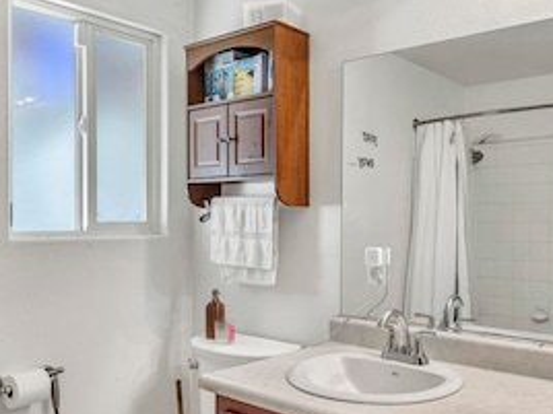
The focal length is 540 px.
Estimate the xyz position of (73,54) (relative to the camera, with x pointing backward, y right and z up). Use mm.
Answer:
(-2591, -798, 629)

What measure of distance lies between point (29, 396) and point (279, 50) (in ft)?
5.16

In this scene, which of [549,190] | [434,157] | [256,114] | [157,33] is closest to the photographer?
[549,190]

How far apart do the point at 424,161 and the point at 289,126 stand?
58 centimetres

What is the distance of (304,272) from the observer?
7.33 ft

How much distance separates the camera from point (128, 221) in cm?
271

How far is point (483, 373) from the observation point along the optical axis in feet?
4.91

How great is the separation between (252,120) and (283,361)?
0.95 m

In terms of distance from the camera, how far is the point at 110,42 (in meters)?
2.70

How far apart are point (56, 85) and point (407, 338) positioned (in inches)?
71.9

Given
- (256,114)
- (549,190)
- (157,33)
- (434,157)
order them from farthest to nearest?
1. (157,33)
2. (256,114)
3. (434,157)
4. (549,190)

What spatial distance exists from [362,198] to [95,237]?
1.15m

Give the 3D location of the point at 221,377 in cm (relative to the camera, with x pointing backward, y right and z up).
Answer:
(-161, -14, -50)

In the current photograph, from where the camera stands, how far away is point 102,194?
264cm

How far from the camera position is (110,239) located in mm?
2528

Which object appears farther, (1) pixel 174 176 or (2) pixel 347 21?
(1) pixel 174 176

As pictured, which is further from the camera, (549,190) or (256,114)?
(256,114)

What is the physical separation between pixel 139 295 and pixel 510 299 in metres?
1.68

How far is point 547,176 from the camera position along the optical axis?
4.80 ft

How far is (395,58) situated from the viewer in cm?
192

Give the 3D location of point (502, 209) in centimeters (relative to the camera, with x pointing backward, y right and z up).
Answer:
(-156, 70, -1)

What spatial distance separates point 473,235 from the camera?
165 centimetres
